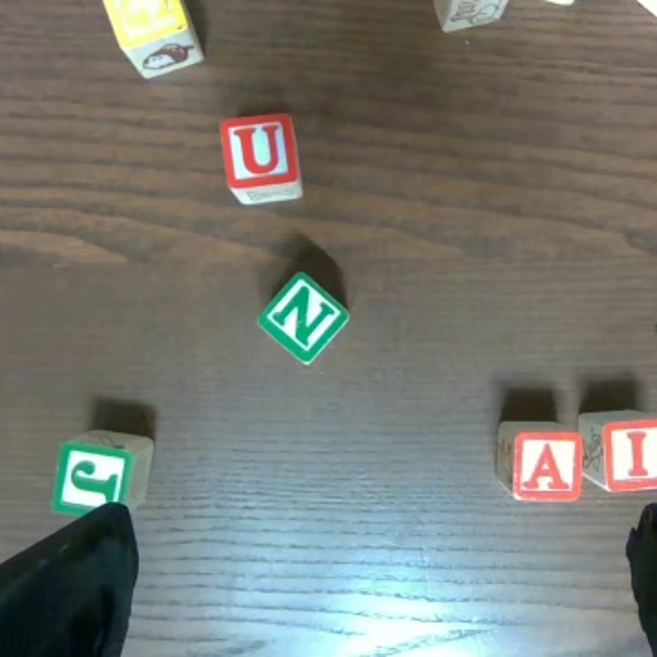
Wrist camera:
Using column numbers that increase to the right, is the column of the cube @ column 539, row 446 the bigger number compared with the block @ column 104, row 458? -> yes
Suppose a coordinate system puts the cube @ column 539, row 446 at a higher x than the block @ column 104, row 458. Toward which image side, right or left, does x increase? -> right
